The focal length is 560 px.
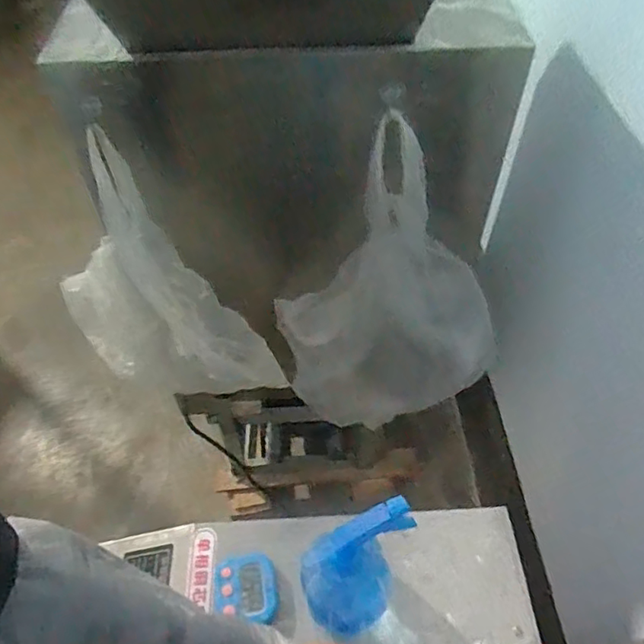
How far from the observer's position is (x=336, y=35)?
622 millimetres

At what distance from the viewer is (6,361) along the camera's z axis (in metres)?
1.877

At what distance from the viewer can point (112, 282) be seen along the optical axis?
92.2 cm

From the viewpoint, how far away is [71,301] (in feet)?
3.385

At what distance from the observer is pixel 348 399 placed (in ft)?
3.372

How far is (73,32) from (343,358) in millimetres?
620

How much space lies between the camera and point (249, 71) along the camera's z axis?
686 mm

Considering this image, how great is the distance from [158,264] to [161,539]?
1.256 feet

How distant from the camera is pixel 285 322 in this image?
968 mm

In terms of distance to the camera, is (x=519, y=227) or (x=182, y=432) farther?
(x=182, y=432)

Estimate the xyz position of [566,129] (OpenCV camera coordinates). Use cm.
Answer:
(48.2, -37.9, 110.3)

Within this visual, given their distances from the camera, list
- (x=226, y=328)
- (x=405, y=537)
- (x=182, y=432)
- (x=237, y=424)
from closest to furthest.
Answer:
(x=405, y=537) < (x=226, y=328) < (x=237, y=424) < (x=182, y=432)

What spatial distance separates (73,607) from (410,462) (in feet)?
3.979

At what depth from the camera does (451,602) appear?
585 millimetres

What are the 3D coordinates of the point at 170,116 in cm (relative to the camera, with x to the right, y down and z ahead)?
(-20.8, -28.1, 76.7)

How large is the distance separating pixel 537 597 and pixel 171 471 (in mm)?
999

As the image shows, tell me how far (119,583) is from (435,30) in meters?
0.703

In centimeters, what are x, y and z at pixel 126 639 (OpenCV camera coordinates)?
(-11.4, 18.6, 32.8)

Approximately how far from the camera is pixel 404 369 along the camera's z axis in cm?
99.2

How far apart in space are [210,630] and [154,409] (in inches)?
57.06

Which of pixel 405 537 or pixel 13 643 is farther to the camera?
pixel 405 537

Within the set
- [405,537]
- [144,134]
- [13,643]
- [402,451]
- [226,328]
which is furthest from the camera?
[402,451]

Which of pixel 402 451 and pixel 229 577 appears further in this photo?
pixel 402 451
